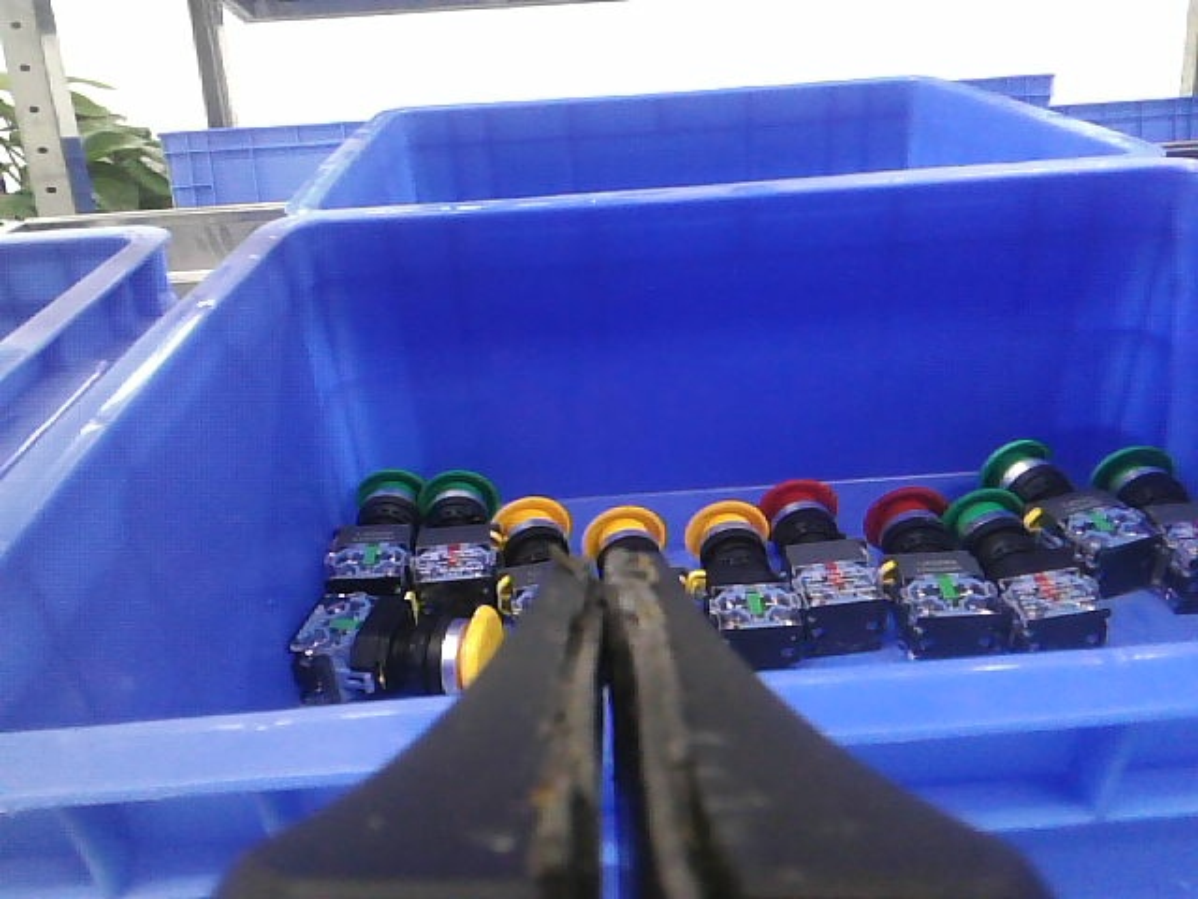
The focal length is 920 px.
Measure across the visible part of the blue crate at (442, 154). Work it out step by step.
Actual size: about 43.0 cm
Edges: (325, 162), (1061, 116)
Size in the image = sqrt((1061 - 325)^2 + (162 - 116)^2) = 737 px
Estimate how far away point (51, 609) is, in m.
0.206
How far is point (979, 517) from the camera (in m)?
0.406
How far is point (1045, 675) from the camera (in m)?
0.168
